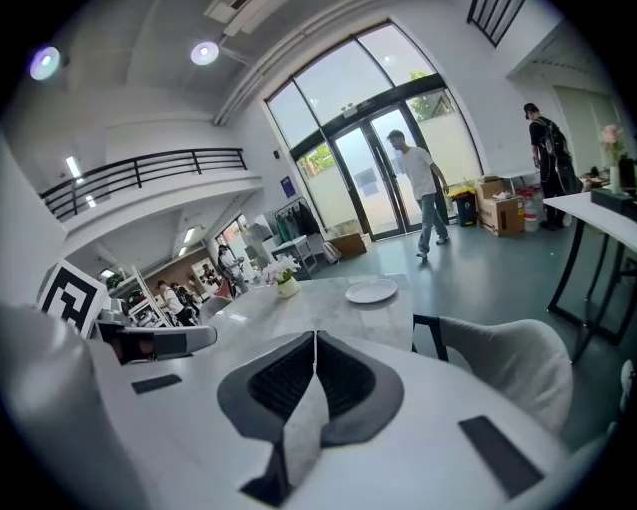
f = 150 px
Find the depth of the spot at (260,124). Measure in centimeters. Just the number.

287

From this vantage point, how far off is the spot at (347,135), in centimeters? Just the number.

256

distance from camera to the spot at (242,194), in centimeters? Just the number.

398

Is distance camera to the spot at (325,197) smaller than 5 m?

yes

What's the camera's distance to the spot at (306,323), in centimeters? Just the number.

47

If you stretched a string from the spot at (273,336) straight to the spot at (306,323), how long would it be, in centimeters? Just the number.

13

